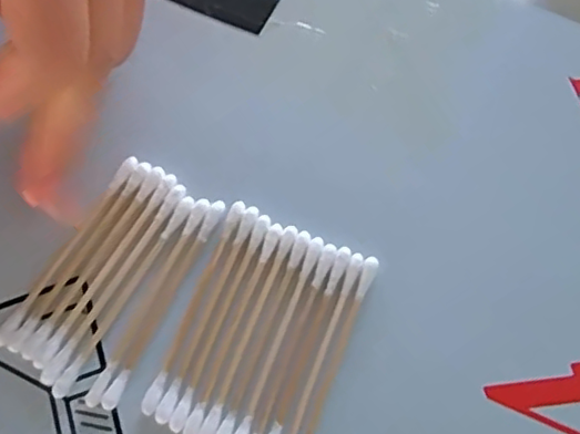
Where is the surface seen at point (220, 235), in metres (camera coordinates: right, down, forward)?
(-0.022, 0.006, 0.211)

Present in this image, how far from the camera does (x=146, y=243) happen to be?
0.213 m

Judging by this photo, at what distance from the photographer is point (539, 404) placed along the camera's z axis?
19.1cm

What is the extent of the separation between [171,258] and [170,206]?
0.057ft

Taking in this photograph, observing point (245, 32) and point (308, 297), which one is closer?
point (308, 297)

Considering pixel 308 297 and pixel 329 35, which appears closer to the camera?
pixel 308 297

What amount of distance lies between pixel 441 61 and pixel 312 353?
0.372 ft

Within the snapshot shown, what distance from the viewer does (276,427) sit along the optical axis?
0.628ft

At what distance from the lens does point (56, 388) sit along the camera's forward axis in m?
0.200

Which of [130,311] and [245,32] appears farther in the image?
[245,32]

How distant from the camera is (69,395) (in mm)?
201

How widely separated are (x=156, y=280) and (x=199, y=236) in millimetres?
19

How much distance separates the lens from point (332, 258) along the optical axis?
0.206 meters

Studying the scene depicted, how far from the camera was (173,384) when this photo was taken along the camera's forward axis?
0.197 m

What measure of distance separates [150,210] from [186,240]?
1.6cm

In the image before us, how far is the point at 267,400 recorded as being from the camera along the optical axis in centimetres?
19.5

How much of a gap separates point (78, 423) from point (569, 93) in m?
0.195

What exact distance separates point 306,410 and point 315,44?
5.01 inches

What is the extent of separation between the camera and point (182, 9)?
0.240 meters

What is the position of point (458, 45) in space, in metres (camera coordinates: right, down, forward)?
(0.061, -0.062, 0.231)

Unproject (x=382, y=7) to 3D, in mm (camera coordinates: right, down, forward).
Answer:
(34, -77, 237)
